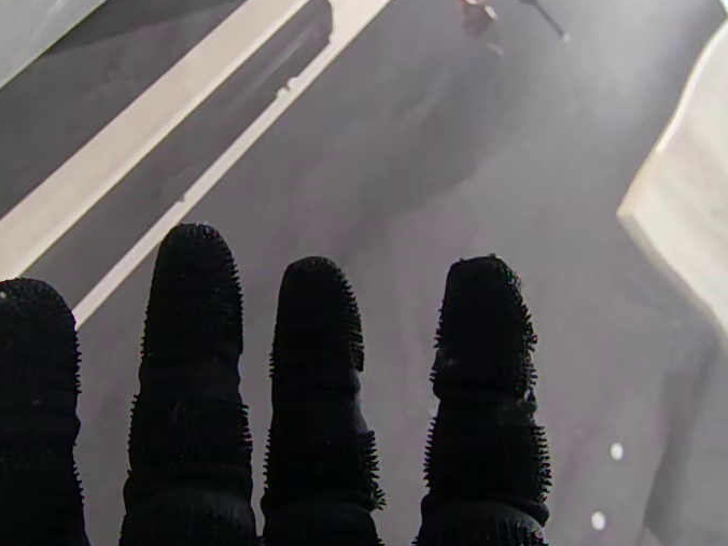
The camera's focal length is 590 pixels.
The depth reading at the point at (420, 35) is 710 millimetres.
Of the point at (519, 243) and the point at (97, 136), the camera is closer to the point at (97, 136).
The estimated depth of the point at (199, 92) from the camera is 553 millimetres.
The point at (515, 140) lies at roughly 767 millimetres from the camera.
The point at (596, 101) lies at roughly 857 millimetres from the camera.
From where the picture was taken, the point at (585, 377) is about 771 millimetres away.
